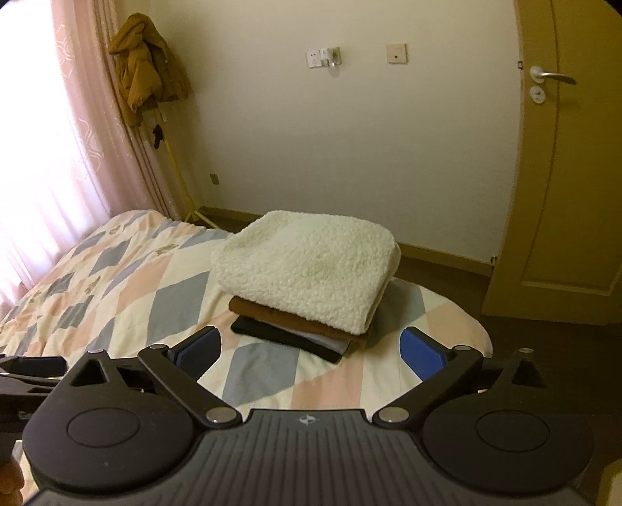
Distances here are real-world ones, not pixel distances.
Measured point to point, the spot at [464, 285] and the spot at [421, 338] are 140.0 centimetres apart.
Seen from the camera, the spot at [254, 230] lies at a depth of 55.4 centimetres.
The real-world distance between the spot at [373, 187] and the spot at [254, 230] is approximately 103.4 centimetres.
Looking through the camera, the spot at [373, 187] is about 143.2 centimetres away.
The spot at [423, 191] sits 129.6 centimetres from the camera.
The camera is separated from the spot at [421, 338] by 11.6 centimetres.
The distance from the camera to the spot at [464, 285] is 131.1 centimetres.
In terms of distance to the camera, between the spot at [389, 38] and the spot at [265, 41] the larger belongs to the spot at [265, 41].
